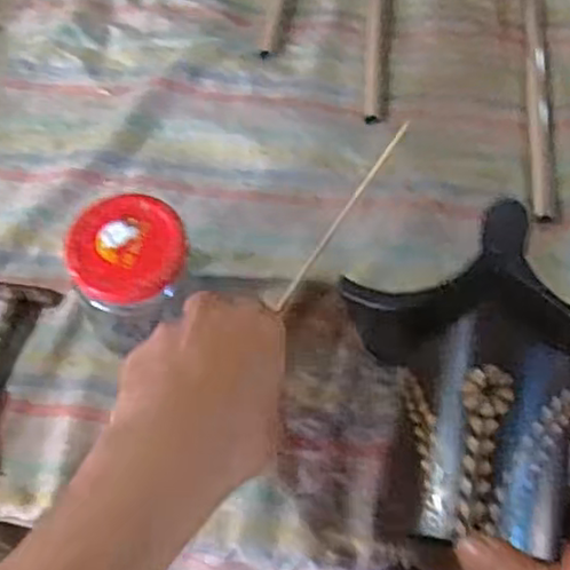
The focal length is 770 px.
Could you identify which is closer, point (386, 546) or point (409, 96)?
point (386, 546)

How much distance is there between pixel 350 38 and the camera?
58.6 centimetres

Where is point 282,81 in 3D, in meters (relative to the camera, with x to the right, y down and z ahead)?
(-0.002, -0.151, 0.566)

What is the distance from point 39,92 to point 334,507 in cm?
36.4

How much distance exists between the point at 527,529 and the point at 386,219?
0.23 m

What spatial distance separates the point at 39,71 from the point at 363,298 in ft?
1.14

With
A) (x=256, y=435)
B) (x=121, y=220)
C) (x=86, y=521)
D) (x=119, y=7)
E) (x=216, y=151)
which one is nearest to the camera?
(x=86, y=521)

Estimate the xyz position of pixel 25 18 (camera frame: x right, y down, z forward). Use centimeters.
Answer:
(-20.5, -21.1, 59.3)

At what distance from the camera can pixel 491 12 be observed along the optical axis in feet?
1.97

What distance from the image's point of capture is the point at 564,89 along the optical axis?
56.3cm

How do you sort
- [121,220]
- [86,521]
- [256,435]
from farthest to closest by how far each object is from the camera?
[121,220], [256,435], [86,521]

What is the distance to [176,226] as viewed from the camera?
0.41 meters

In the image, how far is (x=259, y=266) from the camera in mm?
498

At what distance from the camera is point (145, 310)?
0.42m

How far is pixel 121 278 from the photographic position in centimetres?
39.2

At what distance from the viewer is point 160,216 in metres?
0.41

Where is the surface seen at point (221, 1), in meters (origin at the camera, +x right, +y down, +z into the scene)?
(-0.050, -0.224, 0.601)

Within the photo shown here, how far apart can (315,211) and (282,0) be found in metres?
0.20

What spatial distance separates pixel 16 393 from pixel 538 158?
374 mm

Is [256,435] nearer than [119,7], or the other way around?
[256,435]

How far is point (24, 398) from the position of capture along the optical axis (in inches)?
17.62

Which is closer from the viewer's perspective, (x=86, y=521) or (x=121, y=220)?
(x=86, y=521)

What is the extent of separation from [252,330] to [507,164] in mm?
257
